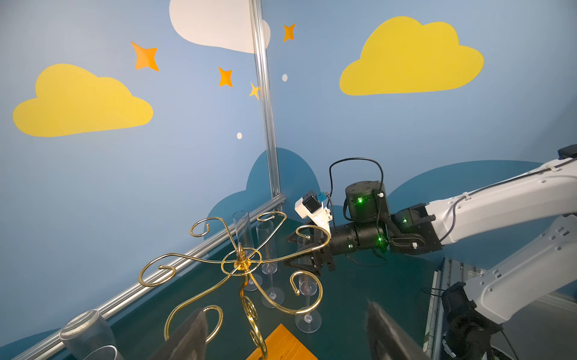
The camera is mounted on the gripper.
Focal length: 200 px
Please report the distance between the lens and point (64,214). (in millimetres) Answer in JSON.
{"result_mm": 465}

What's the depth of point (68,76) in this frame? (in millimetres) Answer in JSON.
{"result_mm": 432}

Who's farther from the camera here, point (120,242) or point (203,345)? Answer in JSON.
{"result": "point (120,242)"}

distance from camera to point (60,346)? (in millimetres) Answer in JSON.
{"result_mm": 462}

